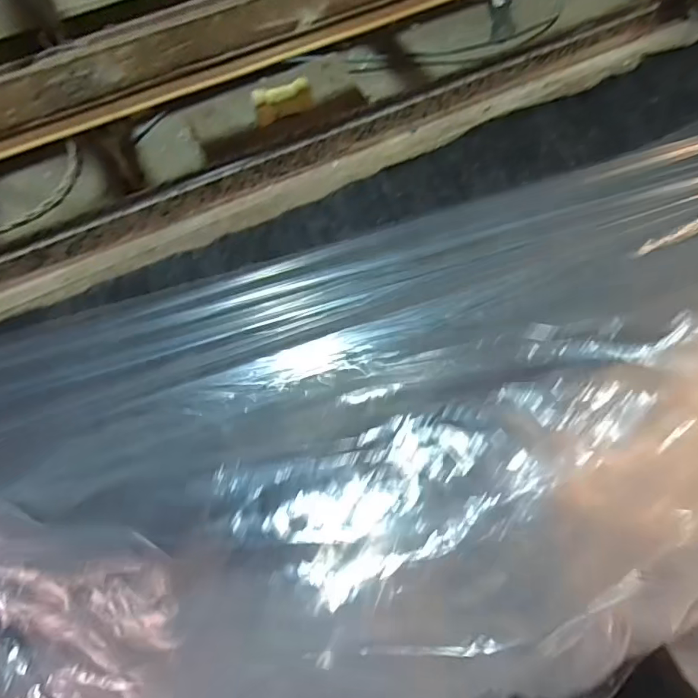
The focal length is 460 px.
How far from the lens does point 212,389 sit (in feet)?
1.029

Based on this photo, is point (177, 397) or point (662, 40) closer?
point (177, 397)

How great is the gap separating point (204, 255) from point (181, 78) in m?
0.122

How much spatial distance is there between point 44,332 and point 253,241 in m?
0.165

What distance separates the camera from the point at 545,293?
33.1 centimetres

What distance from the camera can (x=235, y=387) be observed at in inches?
12.26

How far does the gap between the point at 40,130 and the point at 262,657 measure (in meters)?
0.381

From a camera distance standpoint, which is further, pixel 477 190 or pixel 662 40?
pixel 662 40

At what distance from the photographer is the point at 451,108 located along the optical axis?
0.406 metres

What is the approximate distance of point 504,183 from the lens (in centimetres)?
37.9

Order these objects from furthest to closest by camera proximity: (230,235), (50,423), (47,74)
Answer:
(230,235), (50,423), (47,74)

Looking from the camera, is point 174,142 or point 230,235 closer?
point 230,235

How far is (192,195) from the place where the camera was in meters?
0.368

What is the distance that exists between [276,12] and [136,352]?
244 millimetres

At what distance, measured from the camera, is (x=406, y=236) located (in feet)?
1.151

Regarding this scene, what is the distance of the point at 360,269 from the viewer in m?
0.341

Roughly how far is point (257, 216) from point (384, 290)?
0.426 ft

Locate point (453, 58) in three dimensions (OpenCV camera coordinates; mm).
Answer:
(99, -276, 437)

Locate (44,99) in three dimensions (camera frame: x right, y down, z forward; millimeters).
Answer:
(-184, -151, 279)

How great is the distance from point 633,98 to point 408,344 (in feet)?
1.043

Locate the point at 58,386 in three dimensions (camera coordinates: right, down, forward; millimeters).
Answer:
(-196, 25, 310)

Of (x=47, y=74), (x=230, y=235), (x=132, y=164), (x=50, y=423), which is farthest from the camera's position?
(x=132, y=164)

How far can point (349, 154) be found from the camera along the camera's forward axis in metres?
0.400
